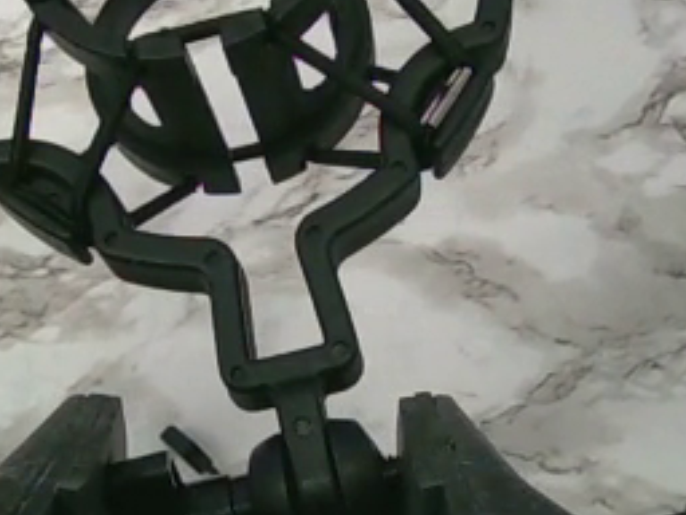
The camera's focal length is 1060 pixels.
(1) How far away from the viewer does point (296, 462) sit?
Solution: Around 13 centimetres.
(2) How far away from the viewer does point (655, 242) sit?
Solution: Around 43 centimetres.
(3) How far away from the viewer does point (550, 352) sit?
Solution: Around 42 centimetres.
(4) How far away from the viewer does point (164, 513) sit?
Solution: Around 13 centimetres.
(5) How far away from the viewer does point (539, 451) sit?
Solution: Around 40 centimetres.
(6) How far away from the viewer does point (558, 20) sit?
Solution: Around 48 centimetres.
